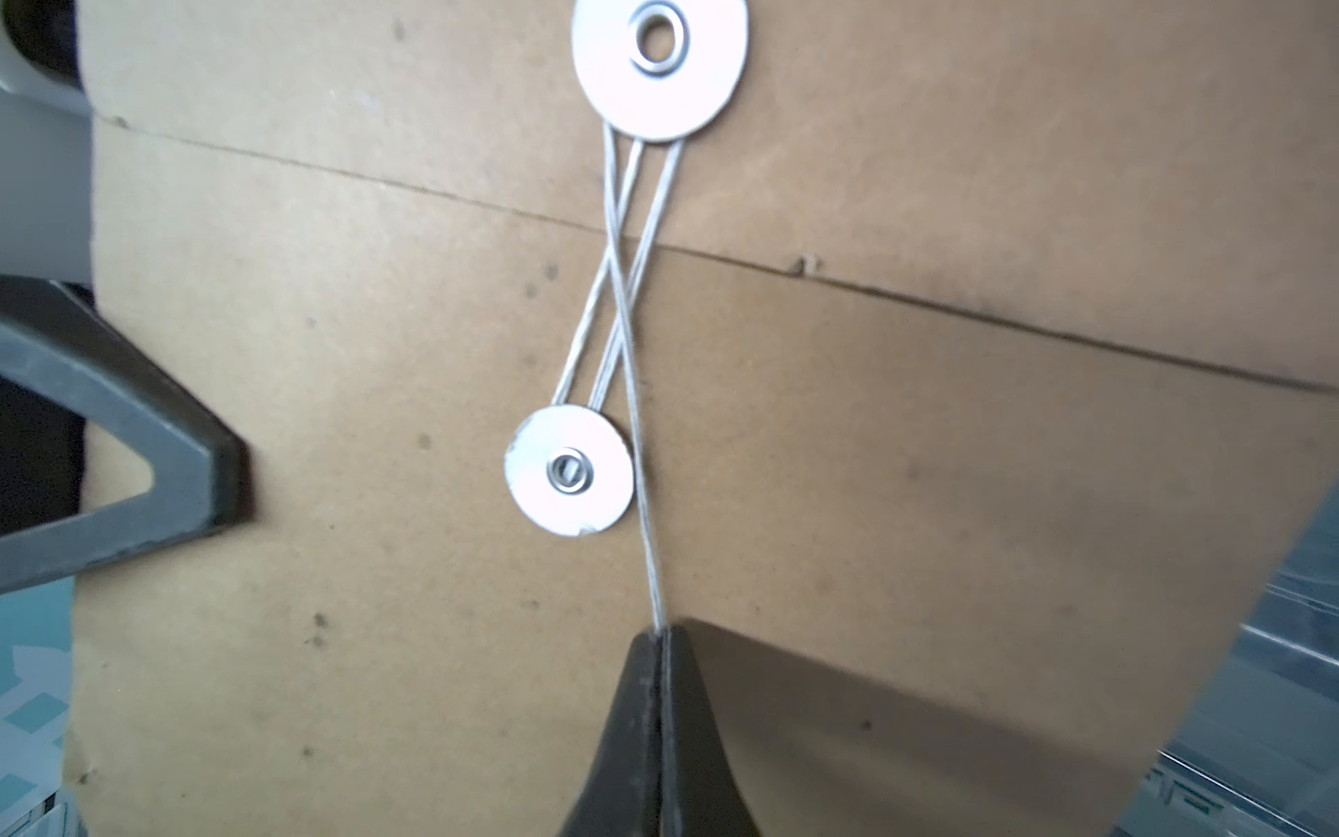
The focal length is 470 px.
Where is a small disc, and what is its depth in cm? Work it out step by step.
Pixel: (569, 463)
Edges: (556, 405), (581, 534)
Apparent span = √((581 - 556)² + (534 - 405)²) = 131 px
Actual span ≈ 2.4 cm
Depth = focal length · actual span / apparent span = 470 · 2.4 / 131 = 8.6 cm
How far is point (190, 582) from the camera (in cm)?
10.8
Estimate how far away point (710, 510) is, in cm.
8.7
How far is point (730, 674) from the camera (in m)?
0.092
